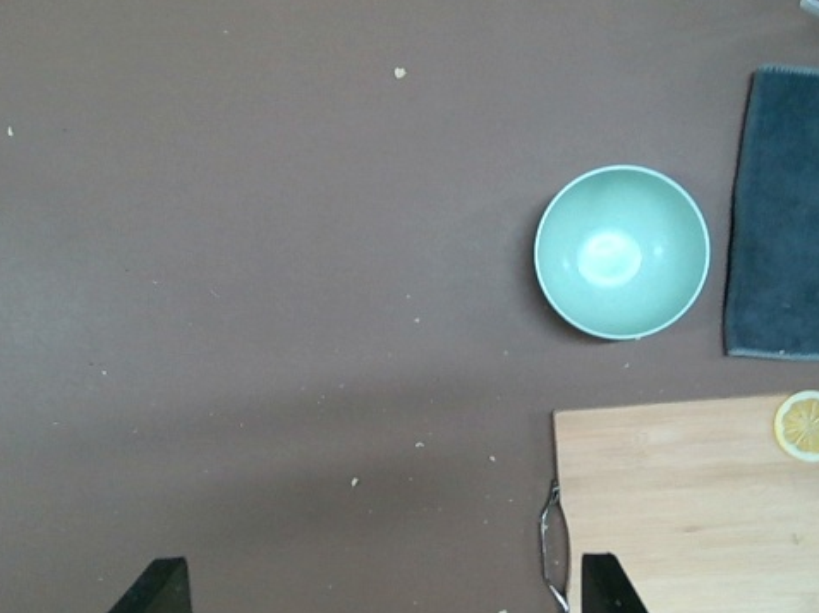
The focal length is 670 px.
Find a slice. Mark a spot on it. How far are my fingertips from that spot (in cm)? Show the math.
Where the fingertips would meet: pixel (387, 565), depth ≈ 16.4 cm
Slice: pixel (811, 419), depth ≈ 53.7 cm
Forward = object depth - fingertip depth = 53.7 - 16.4 = 37.3 cm
Right of the fingertips ≈ 32.0 cm
Down from the fingertips ≈ 1.8 cm
Straight-line distance = √(forward² + right² + down²) = √(37.3² + 32.0² + 1.8²) = 49.2 cm
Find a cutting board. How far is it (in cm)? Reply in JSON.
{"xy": [730, 534], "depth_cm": 54.4}
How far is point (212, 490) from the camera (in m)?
0.586
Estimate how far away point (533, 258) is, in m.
0.560
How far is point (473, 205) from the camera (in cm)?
56.2
